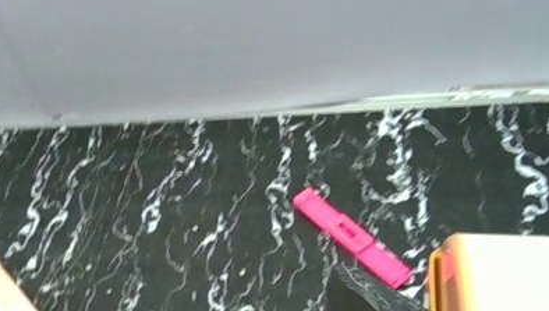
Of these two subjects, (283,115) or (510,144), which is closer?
(510,144)

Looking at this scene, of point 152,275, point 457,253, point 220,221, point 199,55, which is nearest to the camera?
point 457,253

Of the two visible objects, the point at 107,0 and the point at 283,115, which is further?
the point at 283,115

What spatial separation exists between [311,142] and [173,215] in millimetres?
200

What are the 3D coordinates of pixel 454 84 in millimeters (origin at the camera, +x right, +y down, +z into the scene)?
(225, -88, 820)

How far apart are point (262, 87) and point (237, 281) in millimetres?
295

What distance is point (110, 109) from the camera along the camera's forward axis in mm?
885

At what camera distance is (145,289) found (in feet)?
2.178

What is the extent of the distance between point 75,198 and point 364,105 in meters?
0.402

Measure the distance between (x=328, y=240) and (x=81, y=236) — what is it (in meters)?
0.306

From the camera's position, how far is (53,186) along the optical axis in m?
0.804

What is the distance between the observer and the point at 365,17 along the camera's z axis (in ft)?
2.495

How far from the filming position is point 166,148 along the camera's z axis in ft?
2.715

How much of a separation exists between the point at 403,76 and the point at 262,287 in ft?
1.129

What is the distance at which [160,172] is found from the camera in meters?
0.795

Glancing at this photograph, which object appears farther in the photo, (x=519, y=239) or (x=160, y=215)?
(x=160, y=215)

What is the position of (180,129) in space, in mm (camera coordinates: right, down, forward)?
(-135, -37, 852)

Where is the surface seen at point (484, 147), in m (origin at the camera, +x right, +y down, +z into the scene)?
(0.241, -0.008, 0.750)

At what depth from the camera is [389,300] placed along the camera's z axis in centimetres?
11.6

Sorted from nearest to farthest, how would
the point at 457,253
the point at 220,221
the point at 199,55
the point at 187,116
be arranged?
1. the point at 457,253
2. the point at 220,221
3. the point at 199,55
4. the point at 187,116

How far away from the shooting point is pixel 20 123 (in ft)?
2.990

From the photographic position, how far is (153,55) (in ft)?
2.679

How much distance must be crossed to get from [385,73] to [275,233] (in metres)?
0.267
